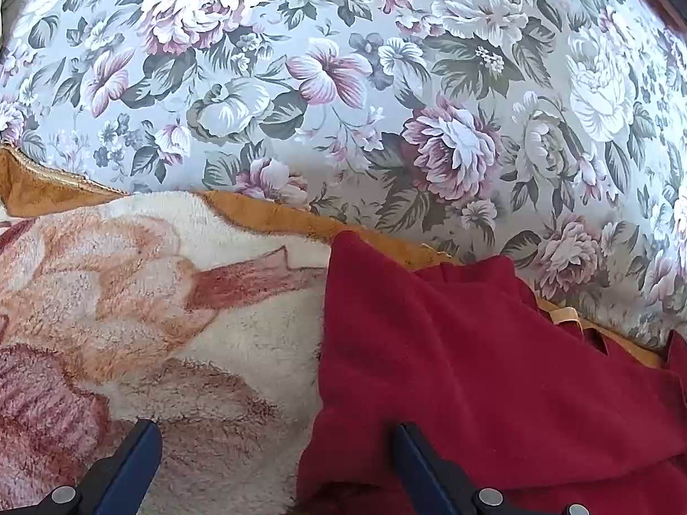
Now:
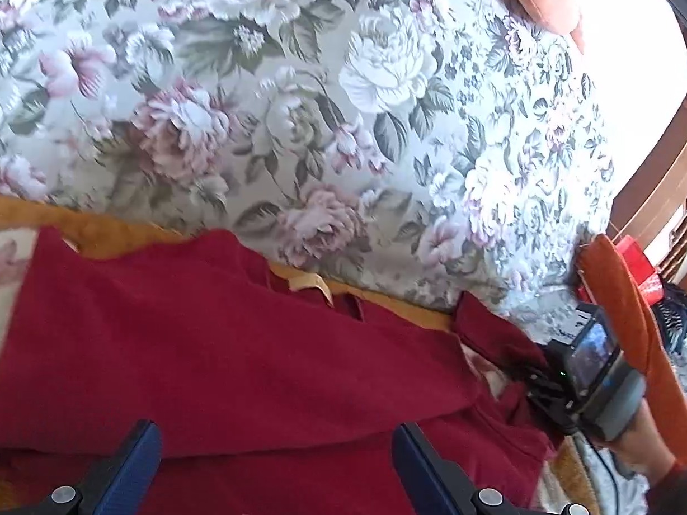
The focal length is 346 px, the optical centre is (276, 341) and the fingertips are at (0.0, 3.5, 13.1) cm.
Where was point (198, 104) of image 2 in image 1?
[464, 124]
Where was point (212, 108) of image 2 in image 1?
[477, 130]
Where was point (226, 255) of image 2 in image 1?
[513, 283]
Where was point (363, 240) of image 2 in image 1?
[603, 274]
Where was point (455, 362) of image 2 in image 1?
[675, 402]
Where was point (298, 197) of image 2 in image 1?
[555, 228]
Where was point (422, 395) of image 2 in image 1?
[656, 435]
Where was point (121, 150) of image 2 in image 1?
[394, 164]
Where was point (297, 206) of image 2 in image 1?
[554, 236]
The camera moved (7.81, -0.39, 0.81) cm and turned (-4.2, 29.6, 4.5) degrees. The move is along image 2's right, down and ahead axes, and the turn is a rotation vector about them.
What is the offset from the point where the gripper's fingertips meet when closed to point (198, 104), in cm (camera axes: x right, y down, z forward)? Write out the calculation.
In image 1: (464, 124)
Lens distortion: too large to triangulate
Estimated depth ~ 21.9 cm
Right of the camera ~ -6.1 cm
Down from the camera ~ -18.6 cm
Offset = (right, down, depth) - fingertips = (-6.1, -18.6, 21.9) - (0.0, 3.5, 13.1) = (-6.1, -22.1, 8.8) cm
Between the fingers? no
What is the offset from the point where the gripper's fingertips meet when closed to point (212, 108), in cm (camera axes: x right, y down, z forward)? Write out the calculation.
In image 1: (477, 130)
Lens distortion: too large to triangulate
Estimated depth ~ 22.3 cm
Right of the camera ~ -5.0 cm
Down from the camera ~ -18.2 cm
Offset = (right, down, depth) - fingertips = (-5.0, -18.2, 22.3) - (0.0, 3.5, 13.1) = (-5.0, -21.7, 9.2) cm
Between the fingers? no
